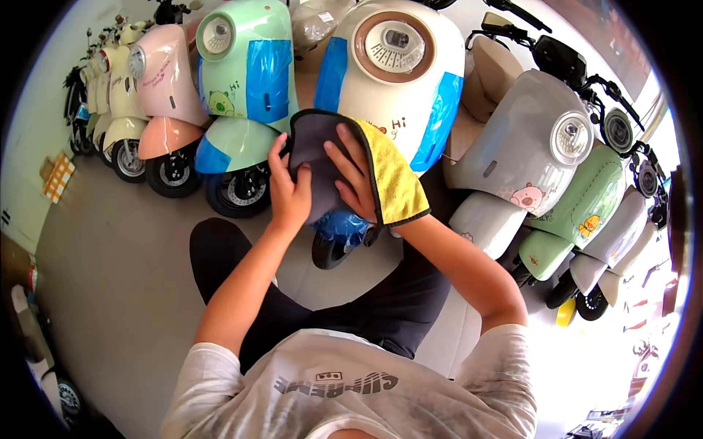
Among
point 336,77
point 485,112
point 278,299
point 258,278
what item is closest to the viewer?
point 258,278

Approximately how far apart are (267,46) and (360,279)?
0.961 metres

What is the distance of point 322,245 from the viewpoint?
2.377ft

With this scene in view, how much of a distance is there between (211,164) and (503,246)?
3.653 ft

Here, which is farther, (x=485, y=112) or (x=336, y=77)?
(x=485, y=112)

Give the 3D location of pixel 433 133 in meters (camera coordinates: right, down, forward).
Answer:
(0.222, -0.215, 0.489)

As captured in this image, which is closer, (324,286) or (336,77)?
(336,77)

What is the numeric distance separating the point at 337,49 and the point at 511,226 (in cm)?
72.7

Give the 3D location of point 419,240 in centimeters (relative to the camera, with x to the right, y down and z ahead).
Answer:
(12.2, 2.8, 33.8)

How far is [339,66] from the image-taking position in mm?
431

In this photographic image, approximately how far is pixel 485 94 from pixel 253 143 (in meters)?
1.007

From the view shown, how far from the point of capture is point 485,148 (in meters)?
0.547

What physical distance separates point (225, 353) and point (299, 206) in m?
0.273

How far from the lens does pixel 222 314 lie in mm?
317

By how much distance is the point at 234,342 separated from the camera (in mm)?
322

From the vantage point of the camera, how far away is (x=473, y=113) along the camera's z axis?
826 millimetres

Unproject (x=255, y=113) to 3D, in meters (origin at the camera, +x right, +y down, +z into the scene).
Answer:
(-0.277, -0.346, 0.623)

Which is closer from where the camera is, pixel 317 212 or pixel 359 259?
pixel 317 212

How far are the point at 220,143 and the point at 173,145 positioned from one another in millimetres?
448

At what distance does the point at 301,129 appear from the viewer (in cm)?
31.3

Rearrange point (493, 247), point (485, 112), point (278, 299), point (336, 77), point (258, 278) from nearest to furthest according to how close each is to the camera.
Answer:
point (258, 278) → point (336, 77) → point (278, 299) → point (493, 247) → point (485, 112)

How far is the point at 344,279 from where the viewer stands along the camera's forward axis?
38.24 inches

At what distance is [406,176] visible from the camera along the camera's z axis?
0.313 m
